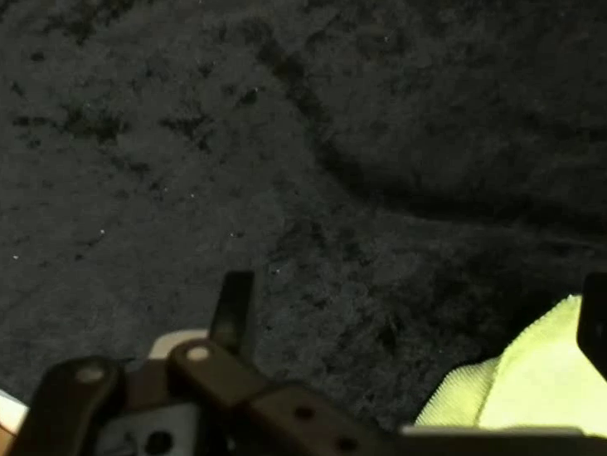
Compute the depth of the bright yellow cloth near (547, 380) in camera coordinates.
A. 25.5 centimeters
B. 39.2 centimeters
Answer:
A. 25.5 centimeters
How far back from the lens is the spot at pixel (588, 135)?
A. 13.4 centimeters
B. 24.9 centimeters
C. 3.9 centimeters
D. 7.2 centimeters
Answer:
B. 24.9 centimeters
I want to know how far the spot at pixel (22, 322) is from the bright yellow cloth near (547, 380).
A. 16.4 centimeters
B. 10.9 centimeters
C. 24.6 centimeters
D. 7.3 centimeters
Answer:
C. 24.6 centimeters
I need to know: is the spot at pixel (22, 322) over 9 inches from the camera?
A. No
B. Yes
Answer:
B. Yes
